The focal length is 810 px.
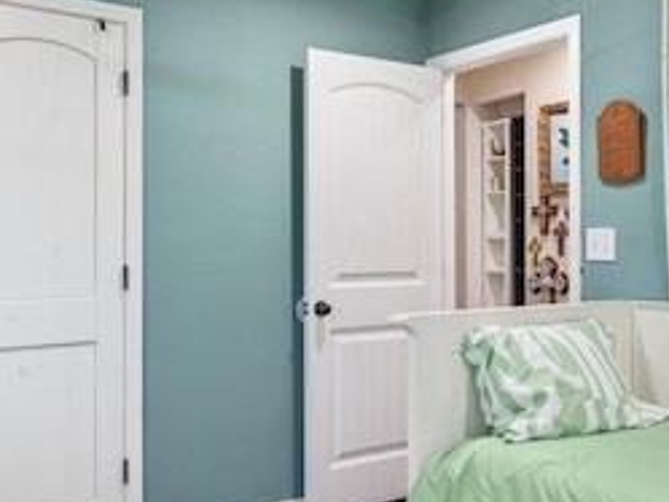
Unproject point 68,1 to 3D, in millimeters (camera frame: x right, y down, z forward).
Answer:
(-988, -925, 2954)

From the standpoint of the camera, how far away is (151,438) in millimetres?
3177

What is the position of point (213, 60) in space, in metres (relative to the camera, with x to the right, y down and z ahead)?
(-0.51, -0.80, 3.35)

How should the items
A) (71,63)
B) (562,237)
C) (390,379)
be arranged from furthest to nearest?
(562,237) → (390,379) → (71,63)

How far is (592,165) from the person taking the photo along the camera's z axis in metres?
3.32

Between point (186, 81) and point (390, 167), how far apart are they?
104 centimetres

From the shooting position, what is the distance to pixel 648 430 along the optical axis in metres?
2.47

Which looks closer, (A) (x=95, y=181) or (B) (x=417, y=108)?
(A) (x=95, y=181)

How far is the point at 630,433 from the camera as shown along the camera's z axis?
242 centimetres

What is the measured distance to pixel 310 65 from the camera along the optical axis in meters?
3.49

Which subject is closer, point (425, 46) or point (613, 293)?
point (613, 293)

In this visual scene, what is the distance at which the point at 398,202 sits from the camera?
3799 mm

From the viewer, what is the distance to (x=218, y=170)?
3.37 m

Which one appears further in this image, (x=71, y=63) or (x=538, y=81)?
(x=538, y=81)

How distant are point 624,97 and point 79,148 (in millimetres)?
2096

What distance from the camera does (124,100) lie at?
309cm

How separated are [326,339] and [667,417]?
143cm

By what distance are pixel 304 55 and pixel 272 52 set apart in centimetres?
16

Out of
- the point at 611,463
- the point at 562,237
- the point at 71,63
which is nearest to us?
the point at 611,463

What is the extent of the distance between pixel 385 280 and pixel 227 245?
31.4 inches

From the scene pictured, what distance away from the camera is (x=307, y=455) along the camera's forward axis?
3508 millimetres

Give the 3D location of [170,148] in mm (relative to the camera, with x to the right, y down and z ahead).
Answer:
(-663, -411, 3226)

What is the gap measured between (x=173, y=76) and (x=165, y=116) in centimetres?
17
